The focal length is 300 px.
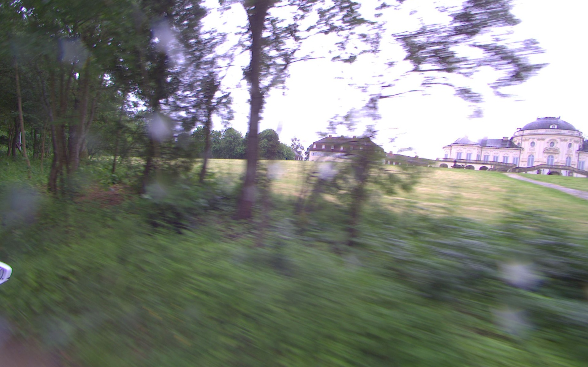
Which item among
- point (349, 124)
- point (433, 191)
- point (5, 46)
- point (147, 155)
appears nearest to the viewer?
point (5, 46)

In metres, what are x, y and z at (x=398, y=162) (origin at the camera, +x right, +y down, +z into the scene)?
(2.35, -0.65, 6.90)

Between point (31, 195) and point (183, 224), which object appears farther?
point (31, 195)

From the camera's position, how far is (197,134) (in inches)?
330

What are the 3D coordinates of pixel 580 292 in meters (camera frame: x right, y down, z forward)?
(3.26, 1.12, 3.46)

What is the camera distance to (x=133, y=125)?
7.74 m

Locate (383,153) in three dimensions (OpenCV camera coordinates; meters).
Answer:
(2.06, -0.86, 7.08)

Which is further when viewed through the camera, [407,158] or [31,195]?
[31,195]

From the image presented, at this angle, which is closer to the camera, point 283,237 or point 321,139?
point 283,237

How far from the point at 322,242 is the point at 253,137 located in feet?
7.46

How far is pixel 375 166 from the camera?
23.6 feet

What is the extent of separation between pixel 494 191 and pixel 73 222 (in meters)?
18.7

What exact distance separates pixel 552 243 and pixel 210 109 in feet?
22.2

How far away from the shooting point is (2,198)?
7396 millimetres

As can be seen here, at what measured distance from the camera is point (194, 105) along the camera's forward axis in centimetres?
753

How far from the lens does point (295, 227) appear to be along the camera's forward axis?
566cm

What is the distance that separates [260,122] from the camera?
5827 millimetres

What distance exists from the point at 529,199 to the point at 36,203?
18036 mm

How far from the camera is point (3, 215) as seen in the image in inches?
254

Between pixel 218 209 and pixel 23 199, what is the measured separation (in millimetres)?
5026

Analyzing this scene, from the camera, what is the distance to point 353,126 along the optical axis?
7.70 m

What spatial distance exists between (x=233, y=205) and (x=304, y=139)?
2.35m

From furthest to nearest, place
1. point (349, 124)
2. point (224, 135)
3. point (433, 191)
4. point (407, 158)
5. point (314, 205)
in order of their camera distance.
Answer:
point (433, 191), point (224, 135), point (314, 205), point (349, 124), point (407, 158)
